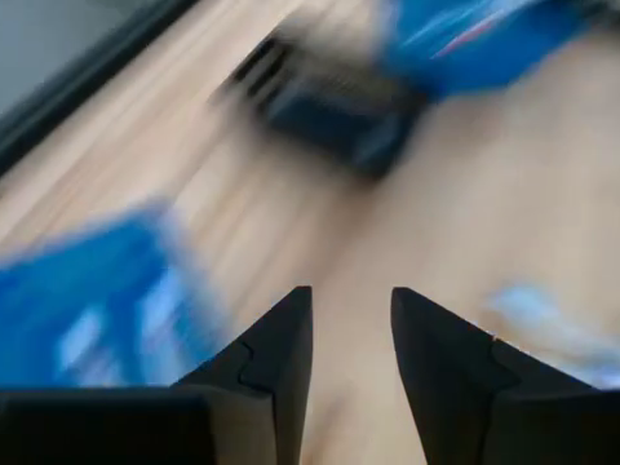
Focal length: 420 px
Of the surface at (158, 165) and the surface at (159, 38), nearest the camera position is the surface at (158, 165).
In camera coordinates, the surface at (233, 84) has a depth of 13 in.
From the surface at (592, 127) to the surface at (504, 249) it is 7 in.
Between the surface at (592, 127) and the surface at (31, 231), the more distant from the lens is the surface at (592, 127).
